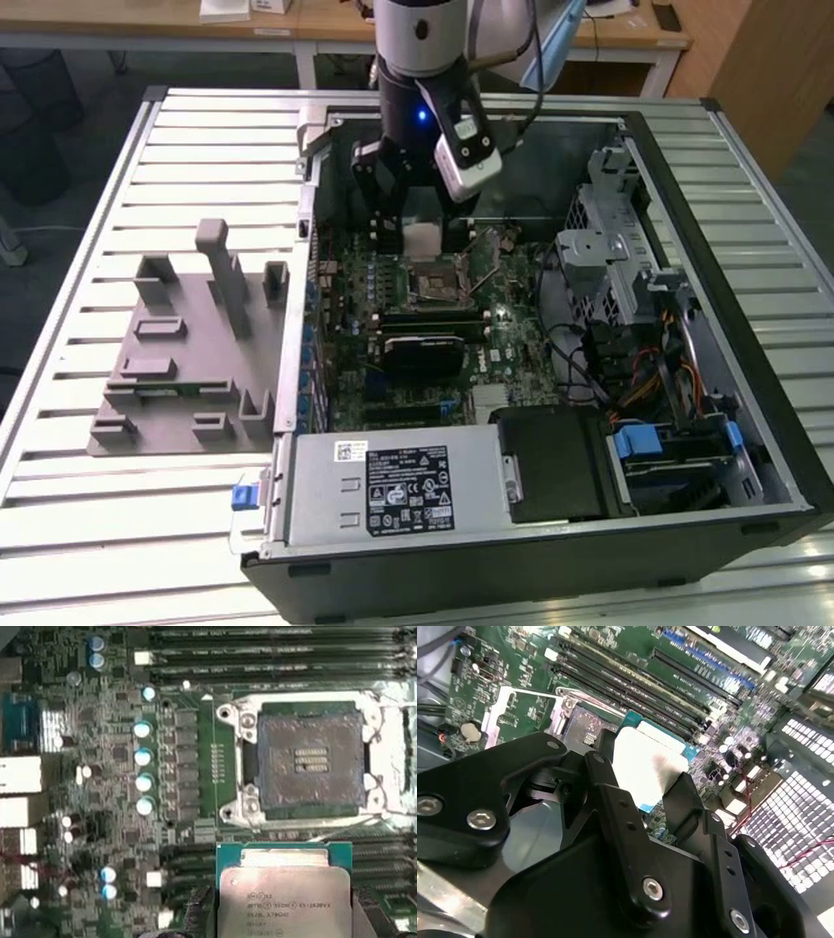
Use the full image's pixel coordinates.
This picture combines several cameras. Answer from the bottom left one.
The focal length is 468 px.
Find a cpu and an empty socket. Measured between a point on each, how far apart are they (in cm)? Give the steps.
Cpu: at (283, 910), depth ≈ 14.9 cm
Empty socket: at (308, 757), depth ≈ 25.9 cm
Offset across the image ≈ 4.5 cm
Depth offset = 25.9 - 14.9 = 11.0 cm
Distance = √(offset across the image² + depth offset²) = √(4.5² + 11.0²) = 11.9 cm
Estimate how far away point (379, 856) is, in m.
0.260
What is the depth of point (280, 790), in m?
0.258
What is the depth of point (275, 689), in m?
0.259
